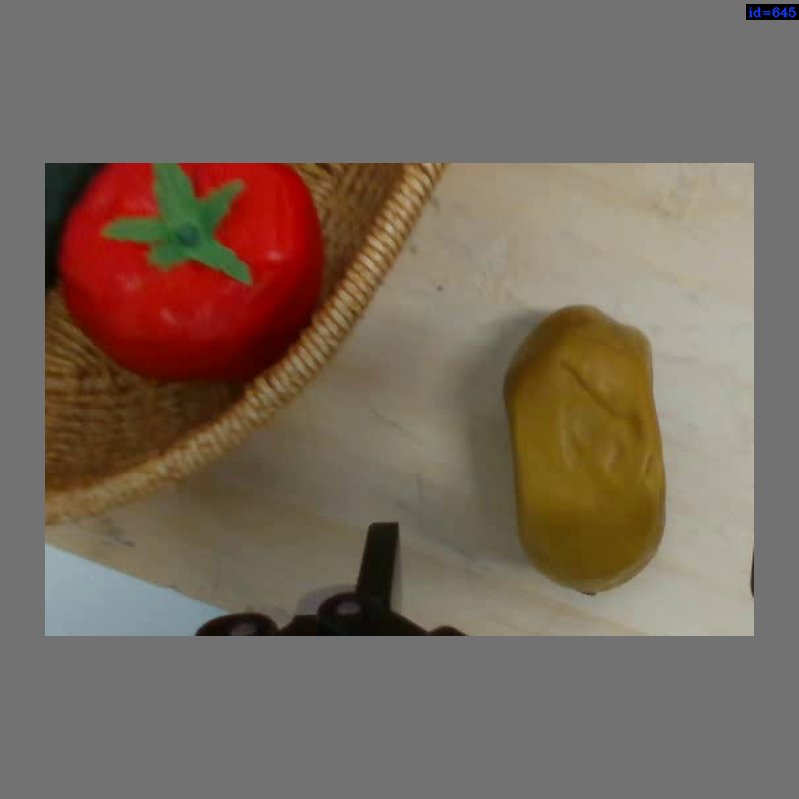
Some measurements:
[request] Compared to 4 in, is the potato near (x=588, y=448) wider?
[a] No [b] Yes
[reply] a
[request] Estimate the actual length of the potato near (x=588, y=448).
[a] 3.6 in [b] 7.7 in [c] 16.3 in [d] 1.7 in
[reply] a
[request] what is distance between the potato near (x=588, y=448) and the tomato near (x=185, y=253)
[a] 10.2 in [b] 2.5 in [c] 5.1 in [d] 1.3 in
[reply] c
